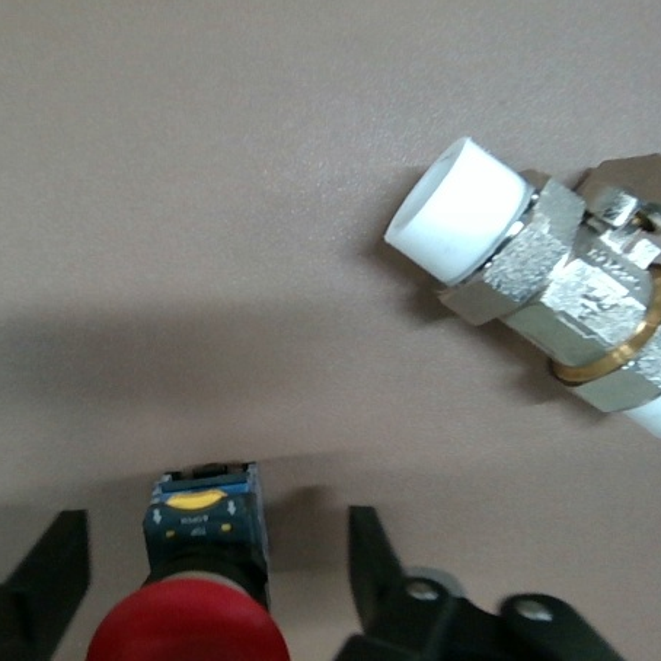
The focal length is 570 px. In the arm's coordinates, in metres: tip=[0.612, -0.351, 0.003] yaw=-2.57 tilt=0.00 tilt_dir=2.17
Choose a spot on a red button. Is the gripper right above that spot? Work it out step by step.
Red button: pixel (185, 626)
Where the gripper would land: (221, 513)
Gap right in the image ≈ -0.002 m
Gap up in the image ≈ 0.014 m (as if seen from straight overhead; perspective puts the point's pixel below the landing spot)
Image right, in the arm's axes = (cos(yaw), sin(yaw)) = (cos(-2.57), sin(-2.57)) = (-0.841, -0.541)
Image up, in the arm's axes = (-sin(yaw), cos(yaw)) = (0.541, -0.841)
Move = gap right · image right + gap up · image up = -0.002 · (-0.841, -0.541) + 0.014 · (0.541, -0.841) = (0.009, -0.011) m
Target = tip + move = (0.612, -0.351) + (0.009, -0.011) = (0.621, -0.362) m
Distance to move = √(0.009² + (-0.011)²) = 0.014 m
Lined up (within 0.02 m)? 0.014 < 0.02, so yes
